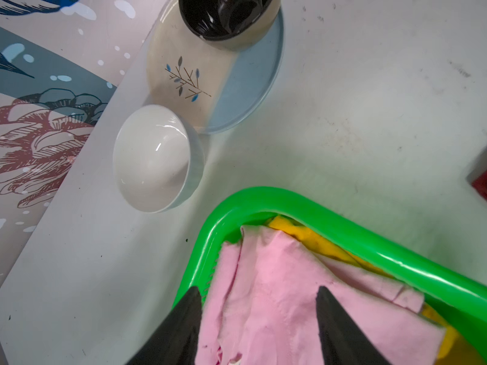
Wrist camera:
L/R offset from the gripper to the white bowl near x=153, y=158 = 6 inches left
hand-cam up/down offset from the tool axis to the pink t-shirt near x=280, y=315 = 4 inches down
closer to fingertips, the dark-lined cup near x=226, y=19 vs the plate near x=242, y=88 = The plate
remaining end effector advance to the white bowl near x=153, y=158 = 8 inches
